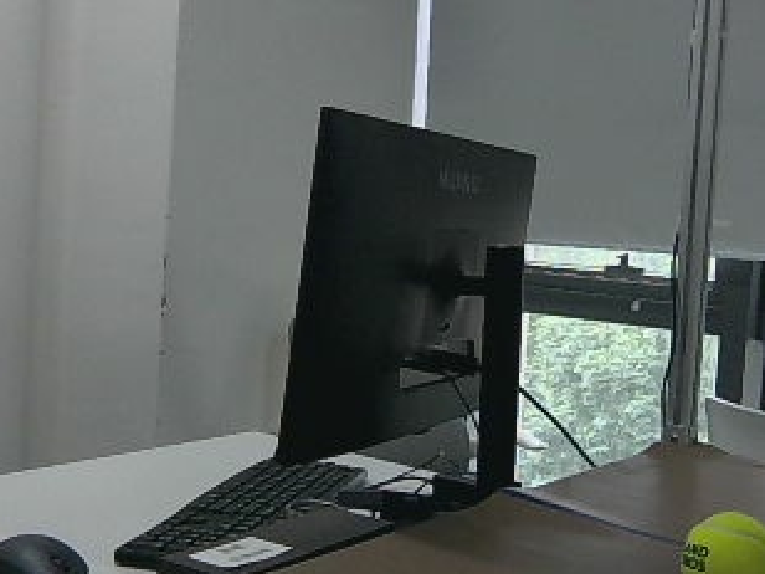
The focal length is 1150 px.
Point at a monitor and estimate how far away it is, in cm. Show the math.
Pixel: (411, 289)
Edge pixels: (398, 438), (437, 132)
Apparent size = √((437 − 398)² + (438 − 132)²) = 308 px
Actual size ≈ 31.3 cm
Depth = focal length × actual size / apparent size = 1150 × 31.3 / 308 = 116.9 cm
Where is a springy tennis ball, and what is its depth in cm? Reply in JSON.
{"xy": [728, 550], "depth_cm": 78.2}
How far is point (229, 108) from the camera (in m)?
2.46
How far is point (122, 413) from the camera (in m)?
2.39
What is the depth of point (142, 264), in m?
2.36
